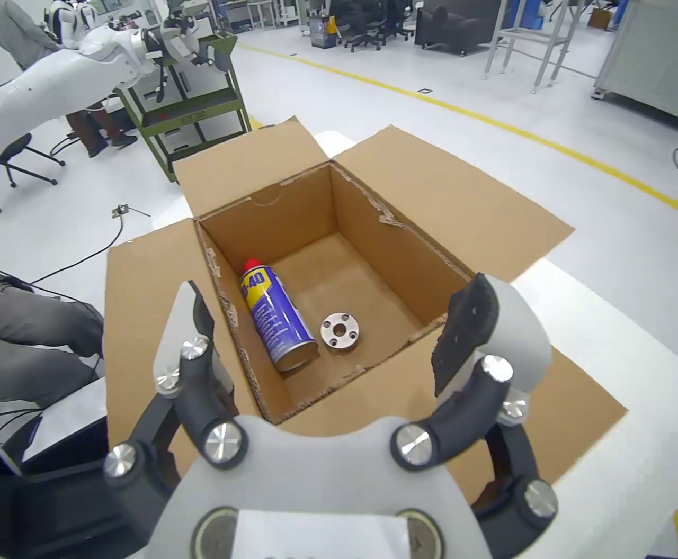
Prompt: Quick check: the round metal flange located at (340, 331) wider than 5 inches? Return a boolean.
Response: False

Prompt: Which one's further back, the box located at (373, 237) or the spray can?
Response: The box.

